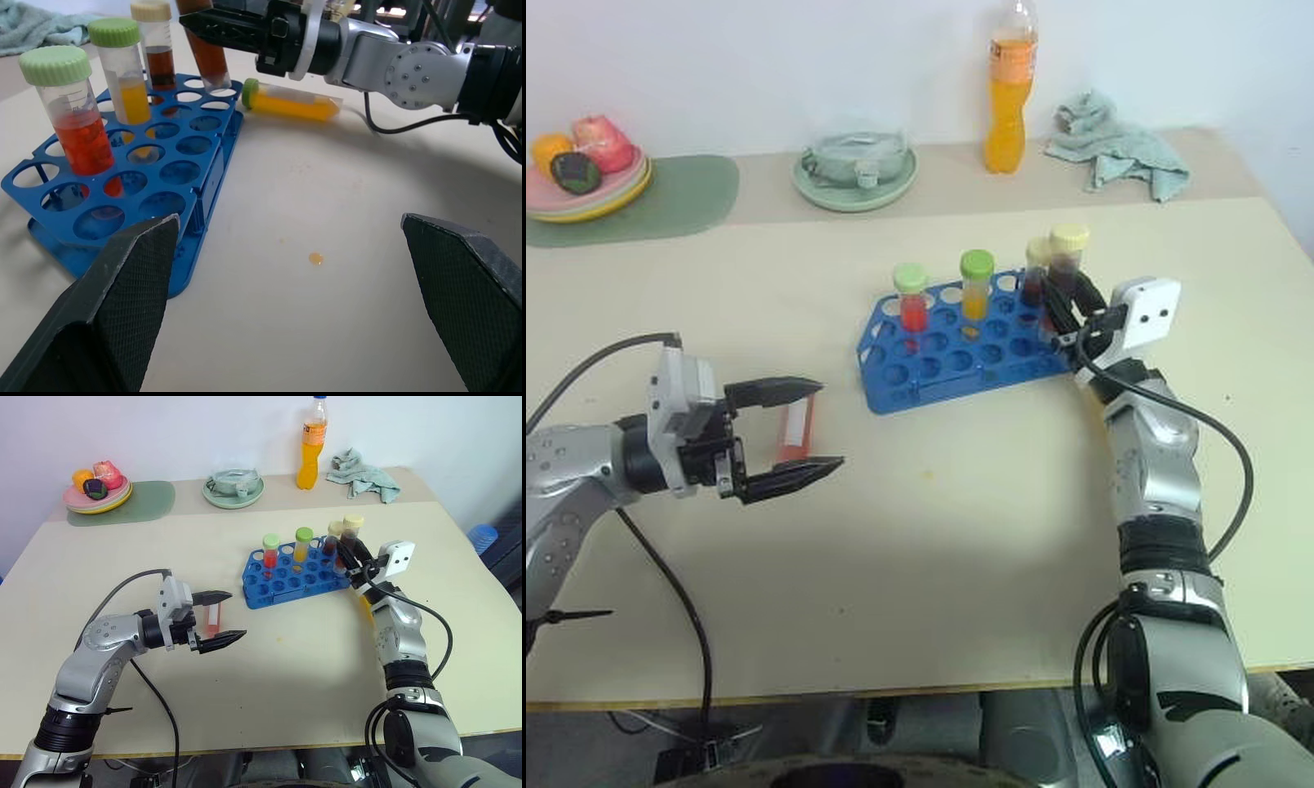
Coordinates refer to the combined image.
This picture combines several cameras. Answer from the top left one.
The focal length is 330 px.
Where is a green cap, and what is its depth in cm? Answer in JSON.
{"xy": [250, 93], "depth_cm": 37.5}
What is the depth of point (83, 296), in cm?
6.1
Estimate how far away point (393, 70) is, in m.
0.295
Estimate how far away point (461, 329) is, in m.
0.074
